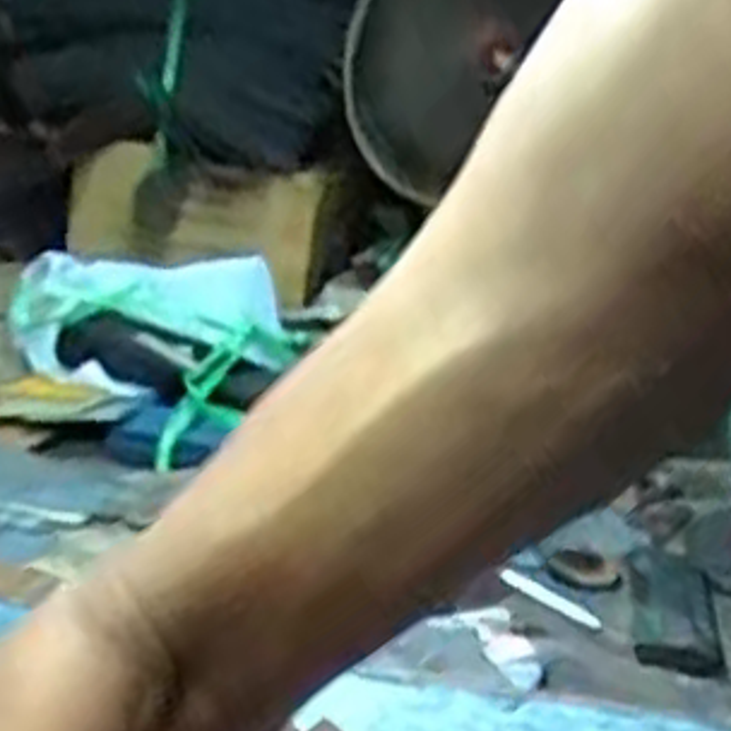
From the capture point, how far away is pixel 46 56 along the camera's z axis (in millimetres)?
1615

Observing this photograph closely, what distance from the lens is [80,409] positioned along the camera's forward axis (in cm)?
117.4

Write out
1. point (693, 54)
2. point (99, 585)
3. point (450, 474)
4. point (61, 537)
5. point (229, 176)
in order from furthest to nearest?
1. point (229, 176)
2. point (61, 537)
3. point (99, 585)
4. point (450, 474)
5. point (693, 54)

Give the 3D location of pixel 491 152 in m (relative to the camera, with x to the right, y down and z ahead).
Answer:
(0.028, -0.048, 0.300)

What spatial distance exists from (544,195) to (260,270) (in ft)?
3.54

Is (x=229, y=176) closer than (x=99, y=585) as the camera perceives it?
No

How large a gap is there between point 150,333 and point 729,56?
3.296 feet

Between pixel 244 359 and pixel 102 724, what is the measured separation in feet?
2.91

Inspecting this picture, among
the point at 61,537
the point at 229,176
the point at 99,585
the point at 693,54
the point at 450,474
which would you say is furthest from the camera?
the point at 229,176

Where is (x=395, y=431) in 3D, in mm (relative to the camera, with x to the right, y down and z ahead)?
(7, 14, 301)

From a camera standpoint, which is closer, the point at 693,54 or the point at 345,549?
the point at 693,54

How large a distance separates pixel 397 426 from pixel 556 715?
1.516ft

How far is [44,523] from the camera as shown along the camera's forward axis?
98.4cm

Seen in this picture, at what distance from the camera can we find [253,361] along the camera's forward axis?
1.21 meters

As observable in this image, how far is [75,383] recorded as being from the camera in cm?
121.1

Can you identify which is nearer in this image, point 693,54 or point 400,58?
point 693,54

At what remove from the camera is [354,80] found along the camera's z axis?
1412 mm

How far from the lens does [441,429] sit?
299mm

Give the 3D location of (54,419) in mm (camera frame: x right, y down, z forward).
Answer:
(-258, 44, 1158)

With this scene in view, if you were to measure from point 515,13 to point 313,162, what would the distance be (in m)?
0.36

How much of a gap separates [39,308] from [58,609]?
3.037 ft

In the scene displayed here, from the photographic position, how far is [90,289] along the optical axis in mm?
1264

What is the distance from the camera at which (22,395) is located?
119.6cm
